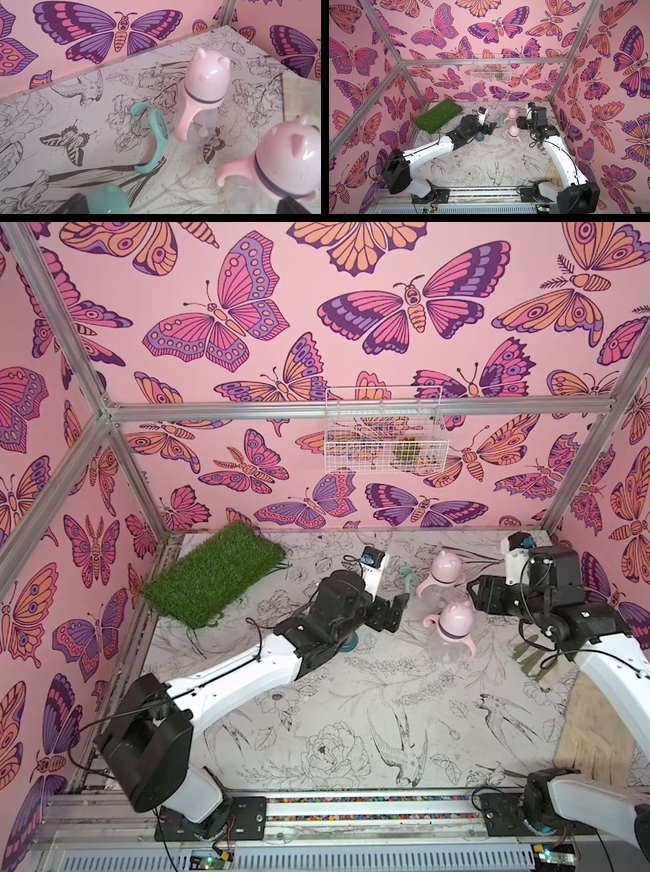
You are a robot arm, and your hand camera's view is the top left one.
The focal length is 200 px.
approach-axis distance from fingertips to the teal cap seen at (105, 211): 0.104m.
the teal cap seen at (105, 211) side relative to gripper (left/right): Left.
